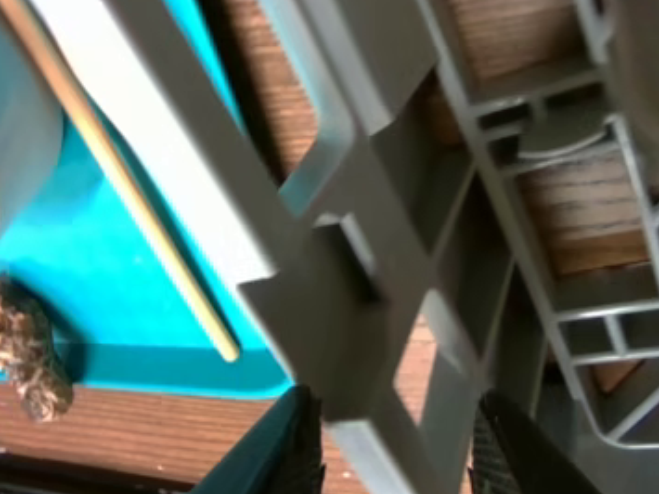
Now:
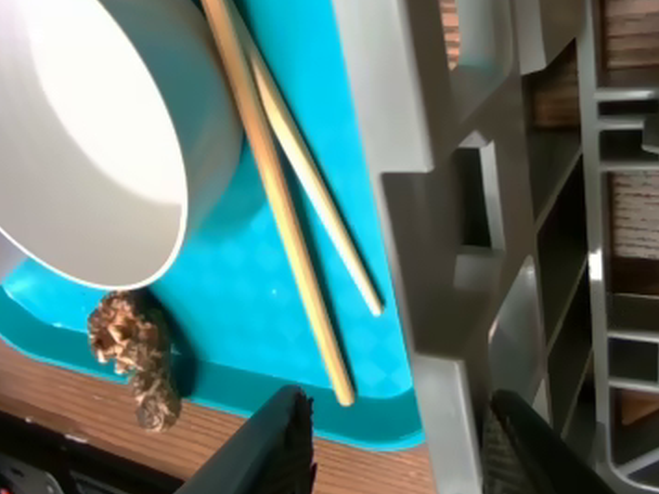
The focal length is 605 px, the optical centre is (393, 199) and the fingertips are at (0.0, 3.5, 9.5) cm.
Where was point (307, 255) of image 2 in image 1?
[158, 220]
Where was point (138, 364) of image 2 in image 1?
[15, 357]
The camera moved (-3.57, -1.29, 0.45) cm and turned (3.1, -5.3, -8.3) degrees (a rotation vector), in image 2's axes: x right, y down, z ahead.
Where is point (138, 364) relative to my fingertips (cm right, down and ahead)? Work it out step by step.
Match in image 1: (15, 357)
Lens distortion: small
Without the rotation = (15, 357) rotated by (-3.1, 5.3, 8.3) degrees = (64, 333)
Disparity in x = 64 - 138 = -74 px
Pixels from centre = 64 - 393 = -329 px
Depth = (focal length * move right - pixels from centre * move ahead) / disparity = (605 * (-3.57) - (-329) * 0.45) / (-74) = (-2159.85 - (-148.05)) / (-74) = -2011.8 / (-74) = 27.2 cm
Right of the camera ≈ -11.6 cm
Down from the camera ≈ 7.5 cm
Offset = (right, down, depth) - fingertips = (-11.6, 7.5, 27.2) - (0.0, 3.5, 9.5) = (-11.6, 4.0, 17.7) cm
Between the fingers? no
